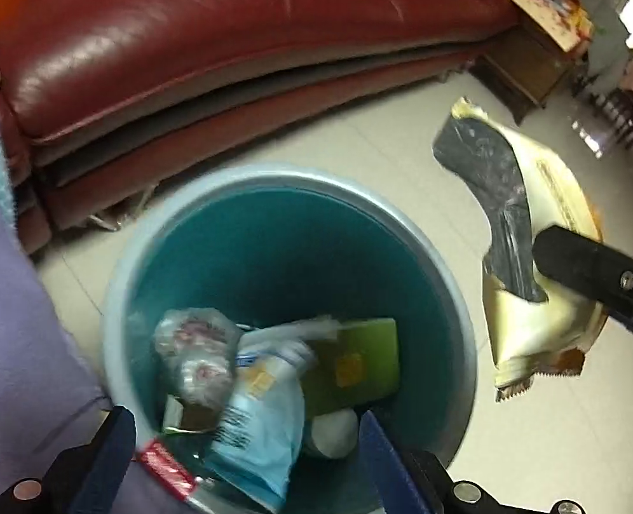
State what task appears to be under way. An empty wrapper seems to be getting thrown into a trash bin.
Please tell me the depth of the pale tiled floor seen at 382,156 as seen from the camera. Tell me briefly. 98.3 cm.
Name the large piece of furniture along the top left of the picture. a dark red sofa
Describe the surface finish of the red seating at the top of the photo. smooth and shiny, like leather
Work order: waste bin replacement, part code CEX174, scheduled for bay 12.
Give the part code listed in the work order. The part code is CEX174.
